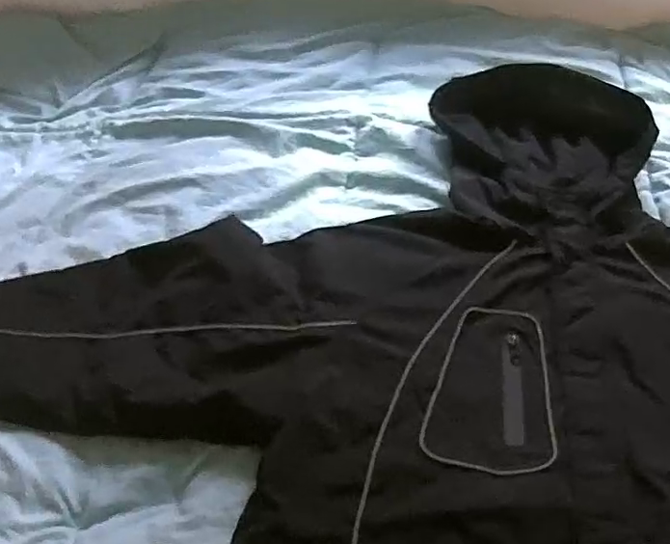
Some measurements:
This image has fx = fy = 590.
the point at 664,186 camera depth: 25.5 inches.
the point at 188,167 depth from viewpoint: 27.7 inches.
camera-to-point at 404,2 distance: 35.5 inches.
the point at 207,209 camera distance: 25.7 inches.
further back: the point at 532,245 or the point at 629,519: The point at 532,245.
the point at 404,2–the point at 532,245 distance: 21.1 inches.
